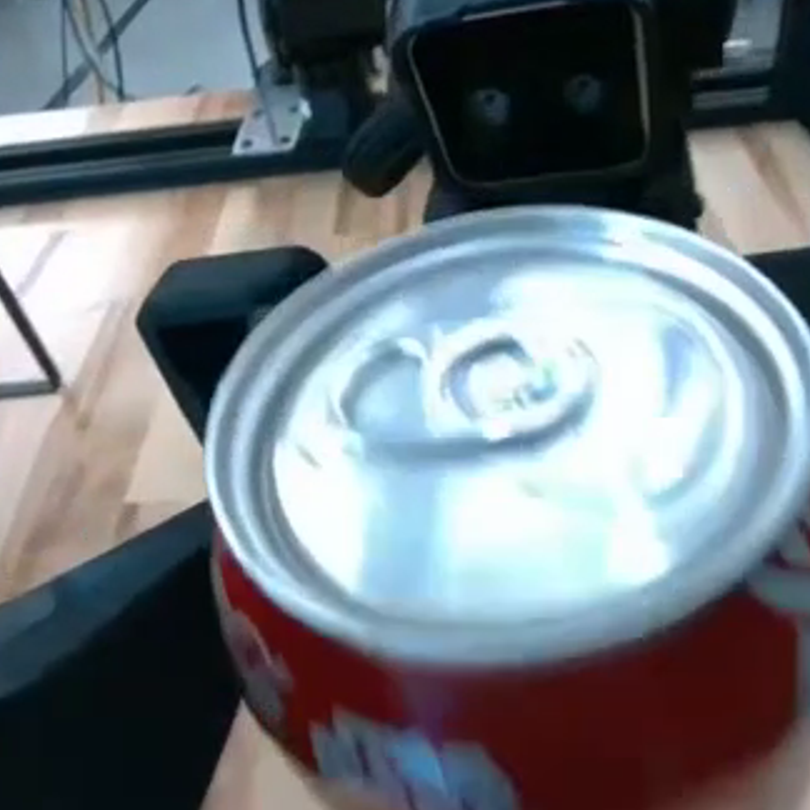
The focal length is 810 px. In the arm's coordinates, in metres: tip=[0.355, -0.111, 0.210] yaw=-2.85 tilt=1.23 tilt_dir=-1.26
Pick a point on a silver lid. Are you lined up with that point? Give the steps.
Silver lid: pixel (523, 408)
Going straight down, the gripper lands at: (564, 517)
Error right in the image ≈ -0.005 m
Error up in the image ≈ -0.018 m, after correcting for the viewing angle (in raw pixels, the point is above the landing spot)
Image right, in the arm's axes = (cos(yaw), sin(yaw)) = (cos(-2.85), sin(-2.85)) = (-0.958, -0.287)
Image up, in the arm's axes = (-sin(yaw), cos(yaw)) = (0.287, -0.958)
Move = error right · image right + error up · image up = -0.005 · (-0.958, -0.287) + (-0.018) · (0.287, -0.958) = (0.000, 0.019) m
Target = tip + move = (0.355, -0.111) + (0.000, 0.019) = (0.355, -0.092) m
Distance to move = √(0.000² + 0.019²) = 0.019 m
Lined up (within 0.02 m)? 0.019 < 0.02, so yes
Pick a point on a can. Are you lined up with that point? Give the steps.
Can: pixel (541, 568)
Going straight down, the gripper lands at: (564, 517)
Error right in the image ≈ -0.005 m
Error up in the image ≈ -0.033 m
Image right, in the arm's axes = (cos(yaw), sin(yaw)) = (cos(-2.85), sin(-2.85)) = (-0.958, -0.287)
Image up, in the arm's axes = (-sin(yaw), cos(yaw)) = (0.287, -0.958)
Move = error right · image right + error up · image up = -0.005 · (-0.958, -0.287) + (-0.033) · (0.287, -0.958) = (-0.005, 0.033) m
Target = tip + move = (0.355, -0.111) + (-0.005, 0.033) = (0.350, -0.078) m
Distance to move = √((-0.005)² + 0.033²) = 0.033 m
Lined up (within 0.02 m)? 0.033 ≥ 0.02, so no
